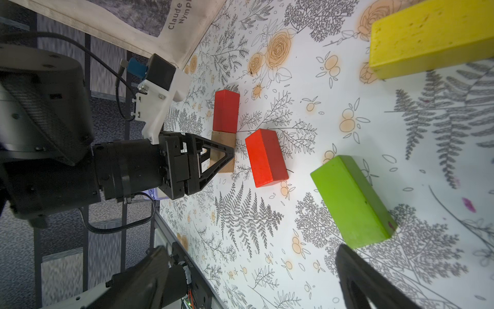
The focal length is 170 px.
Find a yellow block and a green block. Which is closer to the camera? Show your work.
Yellow block: pixel (427, 37), depth ≈ 10.1 cm
Green block: pixel (350, 200), depth ≈ 12.9 cm
Comparison: 10.1 < 12.9
Closer: yellow block
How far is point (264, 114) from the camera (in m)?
0.236
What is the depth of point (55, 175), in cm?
14.6
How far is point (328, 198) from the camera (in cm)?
14.1
